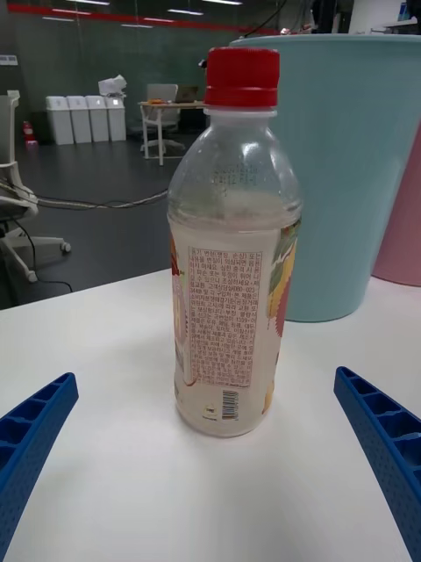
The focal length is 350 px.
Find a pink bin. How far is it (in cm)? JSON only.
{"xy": [399, 255], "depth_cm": 37.5}
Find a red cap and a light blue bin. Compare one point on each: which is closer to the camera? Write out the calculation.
Red cap: at (228, 76), depth ≈ 13.3 cm
Light blue bin: at (348, 124), depth ≈ 23.0 cm
Compare the depths: 13.3 < 23.0
Answer: red cap
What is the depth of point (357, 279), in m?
0.314
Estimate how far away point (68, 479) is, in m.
0.192
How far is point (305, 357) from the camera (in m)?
0.282
